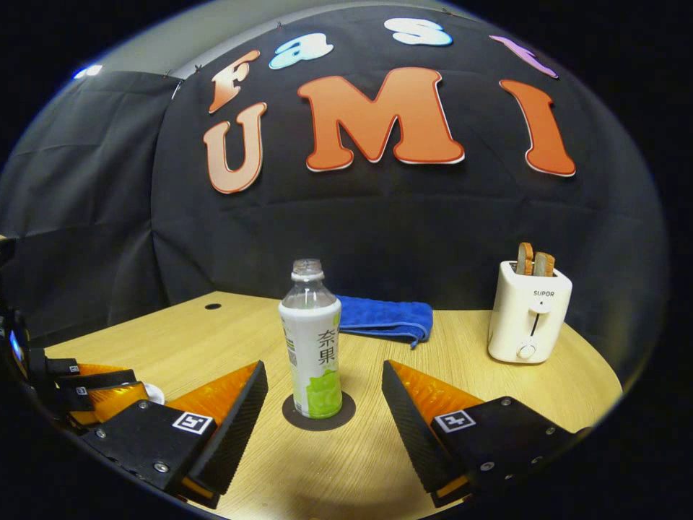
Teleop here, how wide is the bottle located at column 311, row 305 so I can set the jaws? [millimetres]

46

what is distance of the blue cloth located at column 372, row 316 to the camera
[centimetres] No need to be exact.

46

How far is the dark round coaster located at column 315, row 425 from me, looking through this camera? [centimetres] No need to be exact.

21

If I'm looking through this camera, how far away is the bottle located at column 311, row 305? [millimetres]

190

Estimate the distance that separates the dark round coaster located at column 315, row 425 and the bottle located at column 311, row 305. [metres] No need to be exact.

0.17

